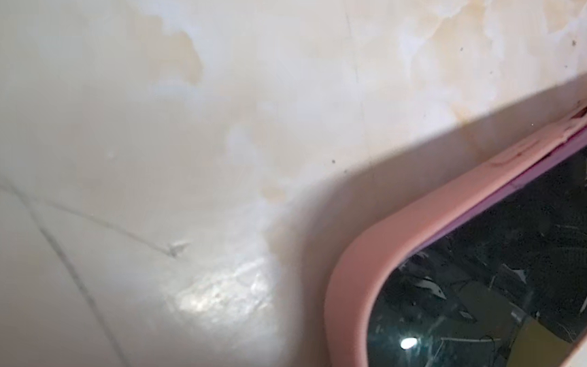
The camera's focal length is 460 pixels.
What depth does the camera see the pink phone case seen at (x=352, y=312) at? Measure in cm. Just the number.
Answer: 7.9
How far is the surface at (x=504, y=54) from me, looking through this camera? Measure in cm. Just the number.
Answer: 10.8
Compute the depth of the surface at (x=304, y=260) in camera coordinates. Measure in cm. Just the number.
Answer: 8.4
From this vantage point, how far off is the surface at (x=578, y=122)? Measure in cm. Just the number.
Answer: 11.8
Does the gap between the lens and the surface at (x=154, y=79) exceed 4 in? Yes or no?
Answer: no
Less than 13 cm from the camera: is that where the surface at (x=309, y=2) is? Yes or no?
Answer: yes
